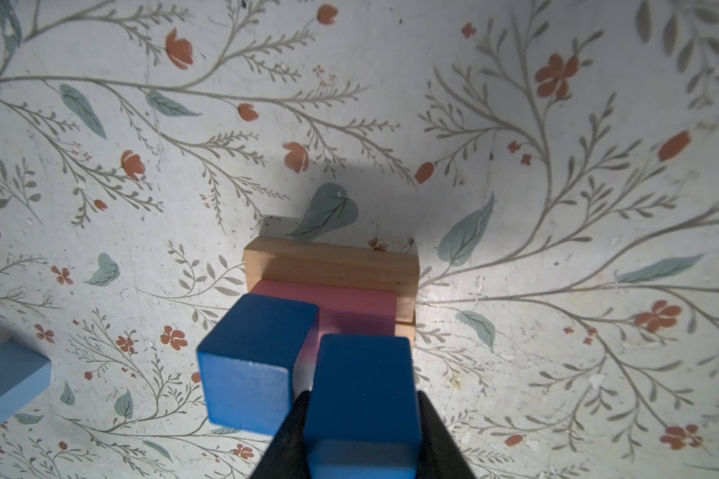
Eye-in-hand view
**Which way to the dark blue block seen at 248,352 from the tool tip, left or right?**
Left.

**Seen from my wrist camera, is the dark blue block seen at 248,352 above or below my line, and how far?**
2.3 centimeters up.

